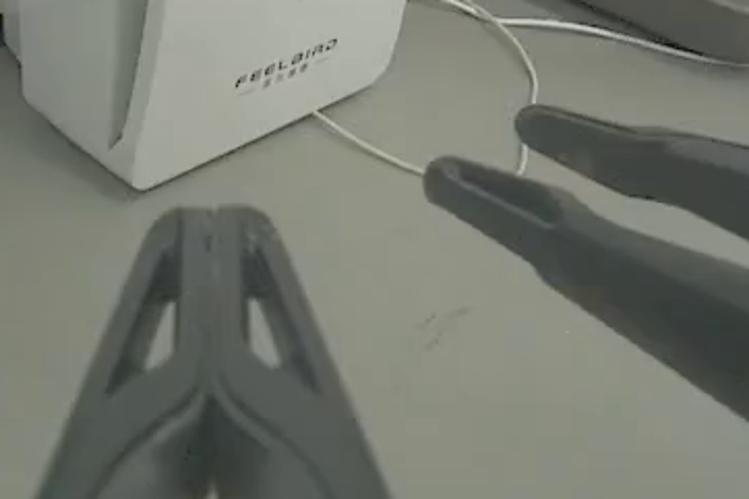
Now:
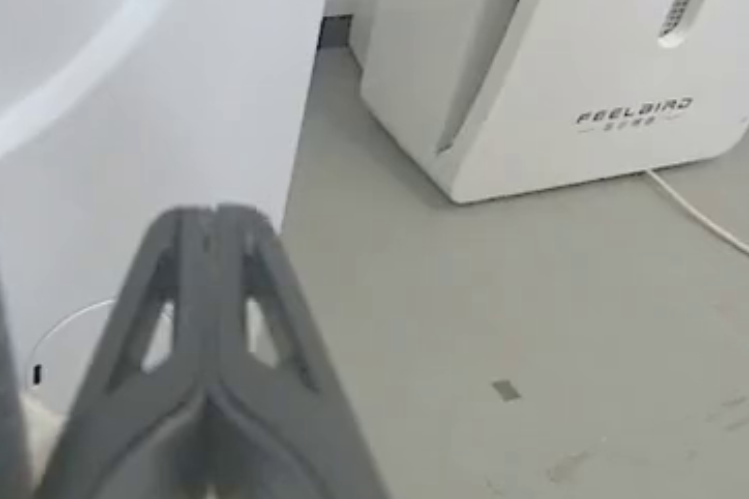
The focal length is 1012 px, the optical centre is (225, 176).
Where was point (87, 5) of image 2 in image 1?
out of view
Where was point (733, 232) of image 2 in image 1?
[398, 157]
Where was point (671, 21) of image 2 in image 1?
out of view
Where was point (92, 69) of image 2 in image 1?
out of view
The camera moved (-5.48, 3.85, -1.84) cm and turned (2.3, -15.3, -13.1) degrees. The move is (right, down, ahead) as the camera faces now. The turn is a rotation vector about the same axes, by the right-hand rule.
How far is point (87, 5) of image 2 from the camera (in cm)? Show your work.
Same point in image 1: out of view, so can't triangulate
Depth by eye ≈ 52.0 cm
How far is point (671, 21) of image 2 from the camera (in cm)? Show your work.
Same point in image 1: out of view, so can't triangulate
Depth by eye ≈ 92.2 cm
